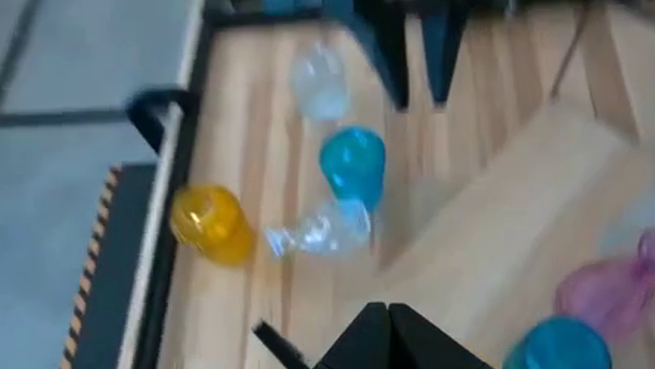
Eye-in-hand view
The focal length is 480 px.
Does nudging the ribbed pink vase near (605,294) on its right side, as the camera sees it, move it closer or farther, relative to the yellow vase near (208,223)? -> closer
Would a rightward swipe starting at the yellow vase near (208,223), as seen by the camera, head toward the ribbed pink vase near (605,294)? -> yes
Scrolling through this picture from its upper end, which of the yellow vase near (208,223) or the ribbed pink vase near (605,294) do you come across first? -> the yellow vase
